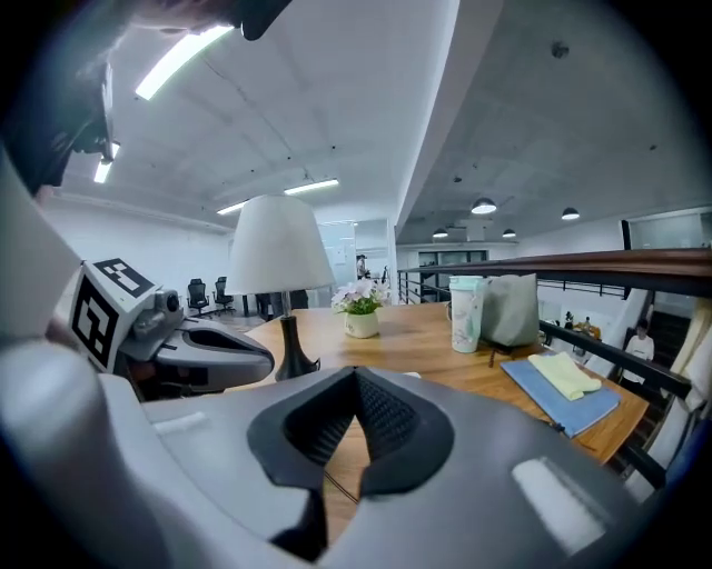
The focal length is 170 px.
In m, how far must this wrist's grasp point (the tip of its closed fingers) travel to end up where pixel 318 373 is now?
0.020

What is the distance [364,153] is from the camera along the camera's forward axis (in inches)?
124.36

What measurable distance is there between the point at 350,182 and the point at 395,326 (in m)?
4.411

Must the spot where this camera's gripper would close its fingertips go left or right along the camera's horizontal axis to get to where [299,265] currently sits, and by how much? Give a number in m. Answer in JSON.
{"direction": "left", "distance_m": 0.080}

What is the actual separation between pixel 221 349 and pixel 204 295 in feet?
18.715

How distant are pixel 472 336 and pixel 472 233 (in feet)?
21.272

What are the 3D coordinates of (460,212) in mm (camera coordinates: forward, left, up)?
(5065, -3622, 2515)

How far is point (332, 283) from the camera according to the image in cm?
30.0

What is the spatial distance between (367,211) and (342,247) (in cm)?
115.5

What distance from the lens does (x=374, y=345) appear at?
0.481m

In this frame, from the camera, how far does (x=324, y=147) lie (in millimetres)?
2926

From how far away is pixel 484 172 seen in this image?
9.528 feet

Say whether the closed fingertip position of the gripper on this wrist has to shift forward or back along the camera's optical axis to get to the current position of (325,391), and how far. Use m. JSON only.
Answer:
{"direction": "back", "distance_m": 0.030}

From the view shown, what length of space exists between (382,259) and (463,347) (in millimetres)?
4803

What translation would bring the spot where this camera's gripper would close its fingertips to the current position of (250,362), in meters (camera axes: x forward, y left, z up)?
(0.018, 0.085, -0.015)

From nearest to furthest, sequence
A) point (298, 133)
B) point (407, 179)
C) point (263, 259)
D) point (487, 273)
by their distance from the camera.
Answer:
point (263, 259) < point (487, 273) < point (407, 179) < point (298, 133)

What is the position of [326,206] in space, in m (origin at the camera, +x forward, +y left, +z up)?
(4.246, 0.802, 2.120)

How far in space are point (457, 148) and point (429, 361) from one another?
3875 millimetres

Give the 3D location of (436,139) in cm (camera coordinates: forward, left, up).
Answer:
(114.9, -72.5, 131.4)

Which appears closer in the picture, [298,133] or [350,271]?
[298,133]

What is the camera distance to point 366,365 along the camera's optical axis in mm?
372

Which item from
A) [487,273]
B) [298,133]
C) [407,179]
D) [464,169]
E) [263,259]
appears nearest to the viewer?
[263,259]

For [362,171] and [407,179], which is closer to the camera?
[407,179]

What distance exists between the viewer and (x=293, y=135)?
2468mm

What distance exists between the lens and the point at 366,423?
8.6 centimetres

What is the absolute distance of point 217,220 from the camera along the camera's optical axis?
13.398ft
